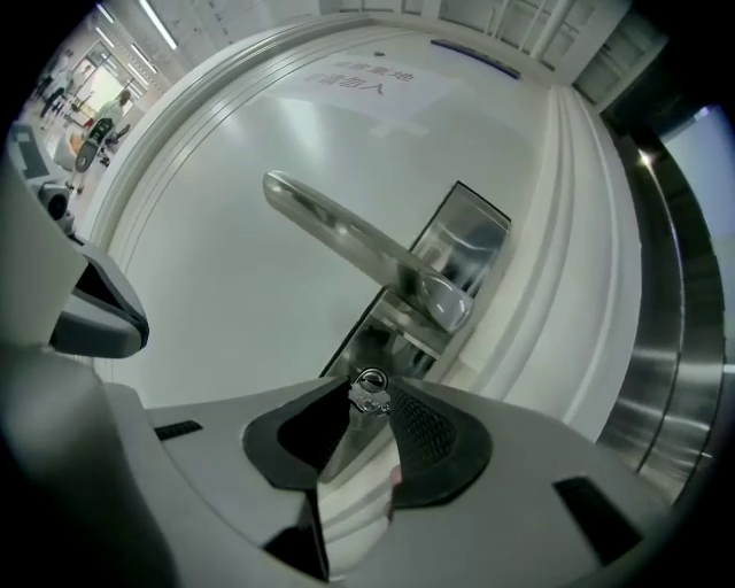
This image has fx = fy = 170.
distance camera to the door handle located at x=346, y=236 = 0.078 meters
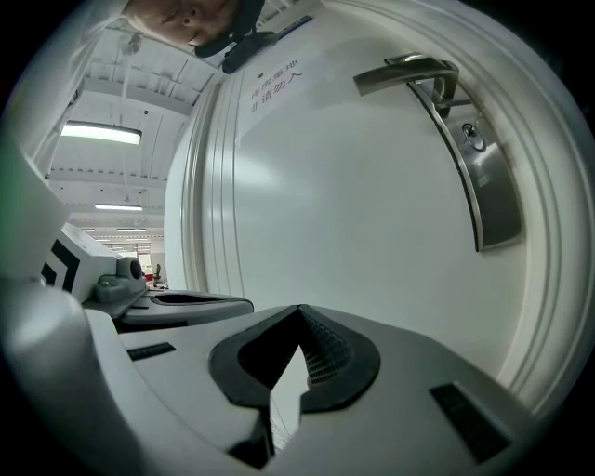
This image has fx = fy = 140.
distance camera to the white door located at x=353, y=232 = 0.178 meters
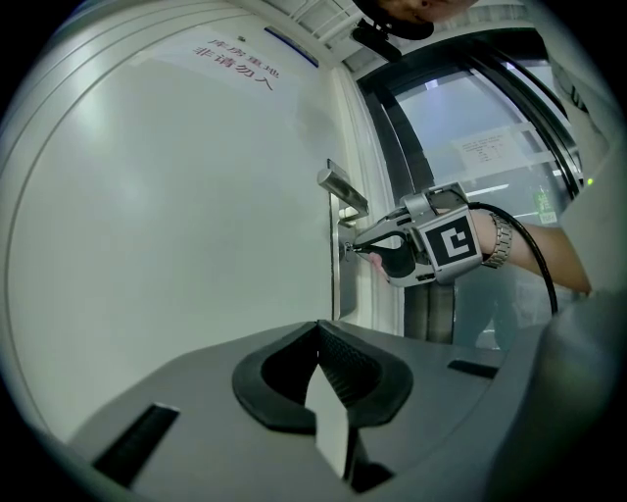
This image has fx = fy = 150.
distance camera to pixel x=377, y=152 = 0.410 meters
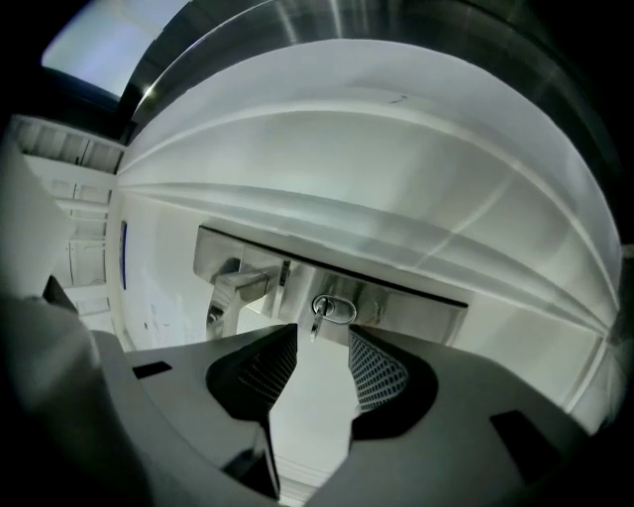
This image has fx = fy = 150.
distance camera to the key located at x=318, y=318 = 0.132 meters
